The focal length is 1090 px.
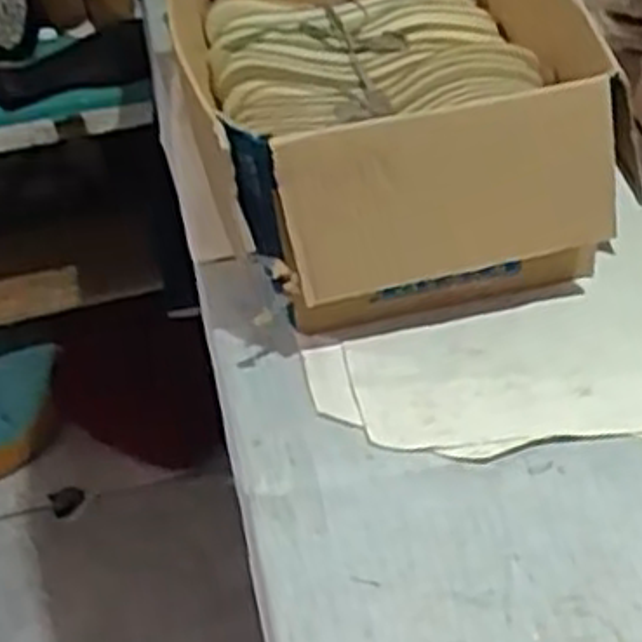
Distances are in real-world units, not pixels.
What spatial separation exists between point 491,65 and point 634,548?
1.356 ft

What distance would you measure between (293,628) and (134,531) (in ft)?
3.296

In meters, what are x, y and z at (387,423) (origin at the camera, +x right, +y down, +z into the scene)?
(0.046, 0.071, 0.748)

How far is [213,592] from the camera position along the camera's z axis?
60.27 inches

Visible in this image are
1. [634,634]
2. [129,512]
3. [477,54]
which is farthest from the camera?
[129,512]

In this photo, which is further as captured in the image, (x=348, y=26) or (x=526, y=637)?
(x=348, y=26)

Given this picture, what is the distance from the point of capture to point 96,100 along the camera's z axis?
1303 millimetres

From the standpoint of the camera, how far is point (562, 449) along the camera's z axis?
718 millimetres

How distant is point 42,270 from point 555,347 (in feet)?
3.497

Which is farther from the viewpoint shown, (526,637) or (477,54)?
(477,54)

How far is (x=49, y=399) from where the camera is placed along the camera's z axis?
1.855 metres

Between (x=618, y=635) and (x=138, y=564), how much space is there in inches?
41.73

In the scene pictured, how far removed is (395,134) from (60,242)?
1126 millimetres

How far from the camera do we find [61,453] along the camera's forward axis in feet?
5.571

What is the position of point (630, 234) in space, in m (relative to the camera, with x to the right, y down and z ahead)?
(0.255, -0.073, 0.876)

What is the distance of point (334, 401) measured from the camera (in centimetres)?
76.3

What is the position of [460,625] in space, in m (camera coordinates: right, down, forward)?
(0.082, 0.182, 0.634)

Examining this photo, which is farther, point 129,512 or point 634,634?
point 129,512

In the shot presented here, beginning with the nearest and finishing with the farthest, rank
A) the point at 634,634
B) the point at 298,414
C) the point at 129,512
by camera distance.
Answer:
the point at 634,634 < the point at 298,414 < the point at 129,512

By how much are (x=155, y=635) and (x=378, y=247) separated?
3.099 feet

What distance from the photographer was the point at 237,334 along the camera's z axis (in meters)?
0.828

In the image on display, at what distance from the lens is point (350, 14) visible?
0.946 m

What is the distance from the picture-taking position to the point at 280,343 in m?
0.813
